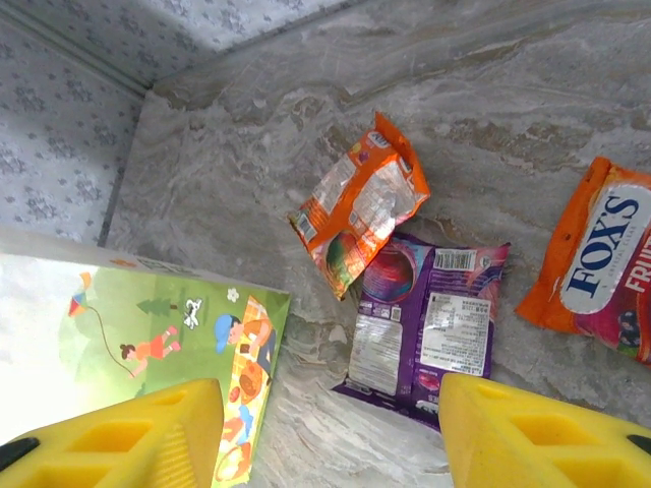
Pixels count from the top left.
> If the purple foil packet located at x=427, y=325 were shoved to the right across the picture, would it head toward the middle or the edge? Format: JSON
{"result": "the edge"}
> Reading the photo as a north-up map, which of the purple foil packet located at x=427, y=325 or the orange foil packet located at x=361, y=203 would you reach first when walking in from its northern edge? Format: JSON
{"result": "the orange foil packet"}
